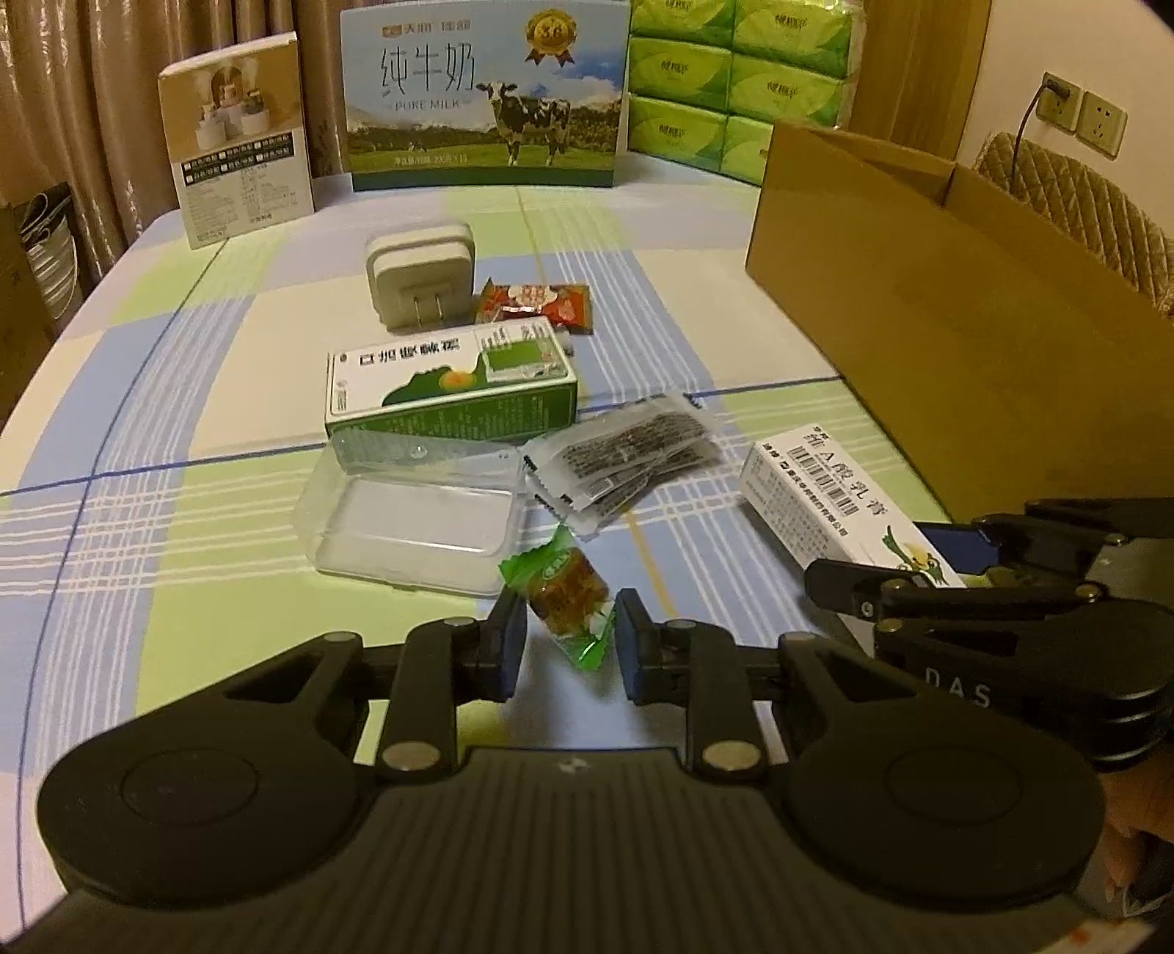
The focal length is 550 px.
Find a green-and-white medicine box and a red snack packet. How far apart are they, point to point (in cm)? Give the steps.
Green-and-white medicine box: at (503, 379), depth: about 24.0 cm
Red snack packet: at (564, 303), depth: about 32.0 cm
Difference across the image: about 6.5 cm
Depth difference = 32.0 - 24.0 = 8.0 cm
Total distance = sqrt(difference across the image^2 + depth difference^2) = sqrt(6.5^2 + 8.0^2) = 10.3 cm
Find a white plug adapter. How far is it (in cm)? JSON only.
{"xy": [417, 269], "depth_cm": 27.7}
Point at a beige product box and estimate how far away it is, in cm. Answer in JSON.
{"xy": [234, 124], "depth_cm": 33.9}
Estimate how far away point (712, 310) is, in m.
0.35
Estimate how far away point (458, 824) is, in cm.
4.9
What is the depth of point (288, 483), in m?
0.23
